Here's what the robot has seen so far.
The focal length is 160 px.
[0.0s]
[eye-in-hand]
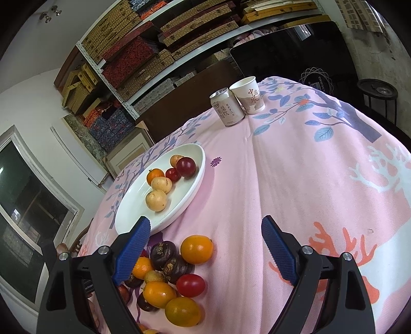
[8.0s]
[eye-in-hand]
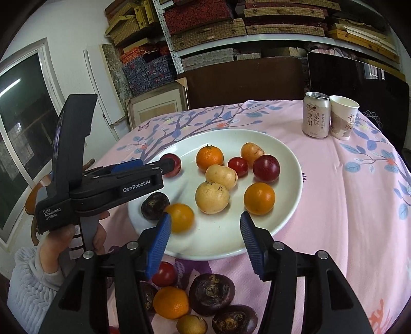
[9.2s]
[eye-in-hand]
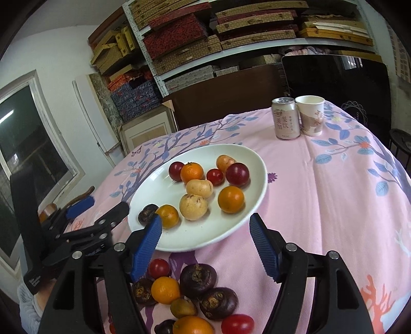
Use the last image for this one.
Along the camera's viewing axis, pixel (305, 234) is one hundred fifty-eight millimetres out.
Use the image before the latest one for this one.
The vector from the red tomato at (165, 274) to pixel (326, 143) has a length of three hundred fifty-two millimetres.
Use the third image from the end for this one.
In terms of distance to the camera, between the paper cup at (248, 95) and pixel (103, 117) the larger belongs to pixel (103, 117).
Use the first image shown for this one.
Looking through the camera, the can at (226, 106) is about three hundred fifty-nine millimetres away.
